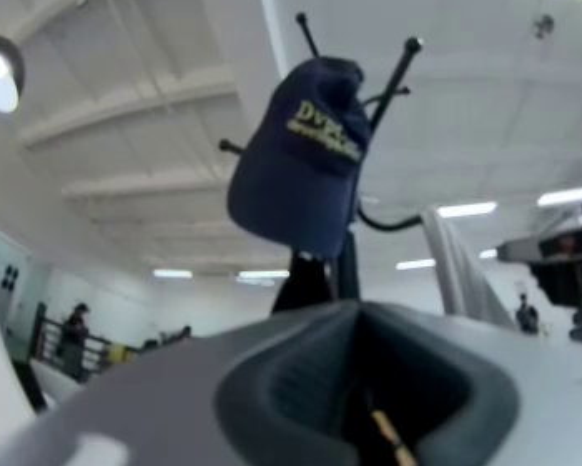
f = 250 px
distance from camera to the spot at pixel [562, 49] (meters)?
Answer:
About 1.252 m.
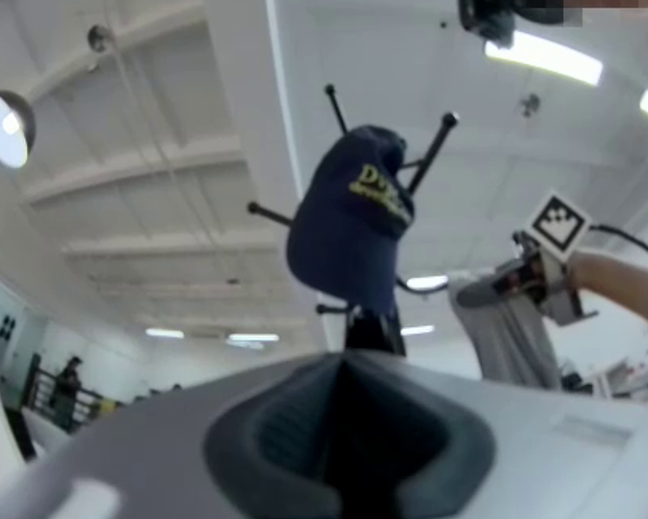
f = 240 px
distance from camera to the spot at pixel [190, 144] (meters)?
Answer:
About 2.483 m.
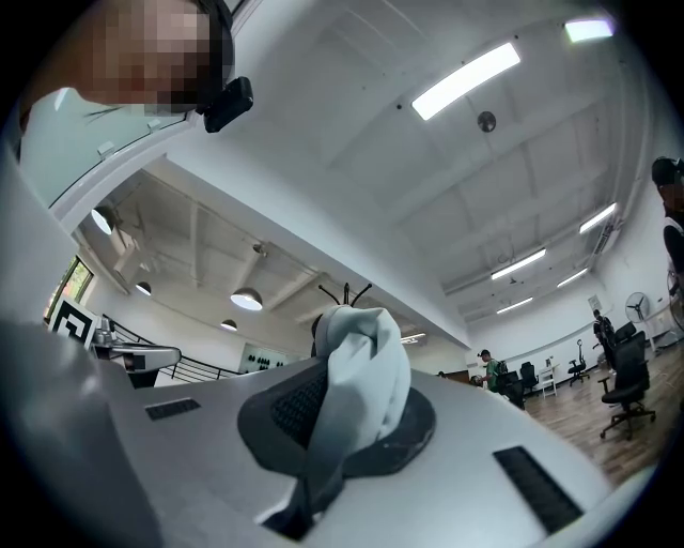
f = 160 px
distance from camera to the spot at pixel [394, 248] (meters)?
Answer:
About 2.391 m.
